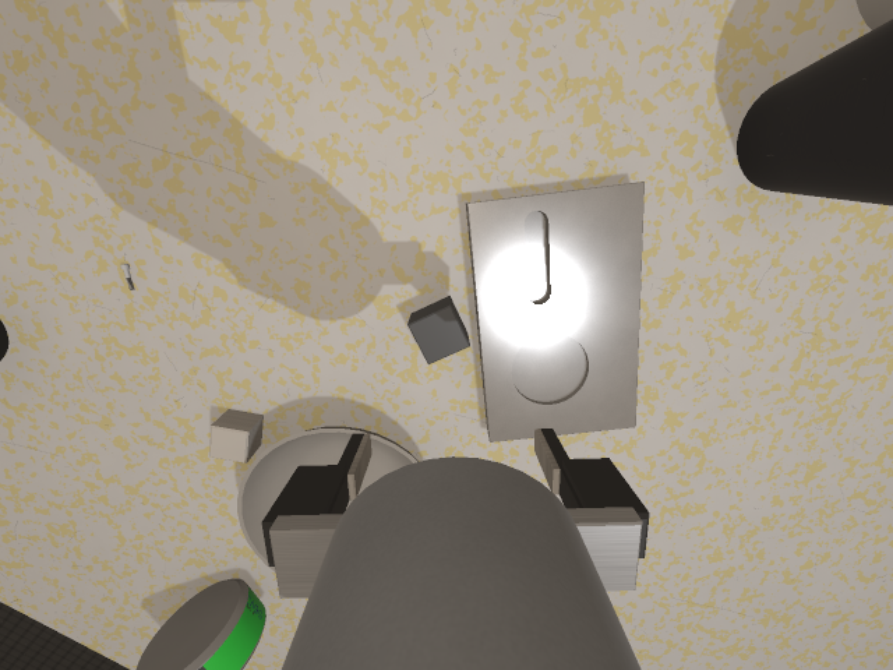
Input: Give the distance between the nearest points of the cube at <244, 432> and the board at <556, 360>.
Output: 16 cm
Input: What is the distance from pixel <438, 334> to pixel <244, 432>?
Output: 15 cm
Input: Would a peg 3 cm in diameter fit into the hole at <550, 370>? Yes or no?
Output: Yes
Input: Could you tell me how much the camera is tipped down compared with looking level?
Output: 72 deg
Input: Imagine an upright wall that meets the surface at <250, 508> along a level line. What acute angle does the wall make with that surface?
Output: 26 deg
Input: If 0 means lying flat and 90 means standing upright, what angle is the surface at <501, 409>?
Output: 0 deg
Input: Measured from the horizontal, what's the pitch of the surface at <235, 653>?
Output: 65 deg
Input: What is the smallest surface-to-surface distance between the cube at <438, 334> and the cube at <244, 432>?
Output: 13 cm
